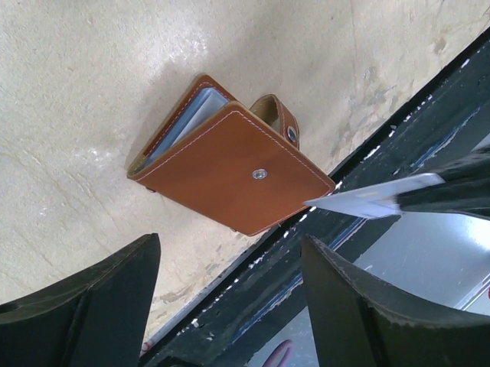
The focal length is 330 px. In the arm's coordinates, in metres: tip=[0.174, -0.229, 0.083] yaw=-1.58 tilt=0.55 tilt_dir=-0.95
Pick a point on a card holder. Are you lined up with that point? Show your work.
Card holder: at (233, 170)
Spot straight below the gripper: (190, 185)
Gap right in the image ≈ 0.022 m
Gap up in the image ≈ 0.010 m
Image right, in the arm's axes = (cos(yaw), sin(yaw)) = (cos(-1.58), sin(-1.58)) = (-0.009, -1.000)
Image up, in the arm's axes = (-sin(yaw), cos(yaw)) = (1.000, -0.009)
Move = gap right × image right + gap up × image up = 0.022 × (-0.009, -1.000) + 0.010 × (1.000, -0.009) = (0.010, -0.022) m
Target = tip + move = (0.174, -0.229) + (0.010, -0.022) = (0.184, -0.251) m
Distance to move = √(0.010² + (-0.022)²) = 0.024 m
Lined up (within 0.02 m)? 0.024 ≥ 0.02, so no
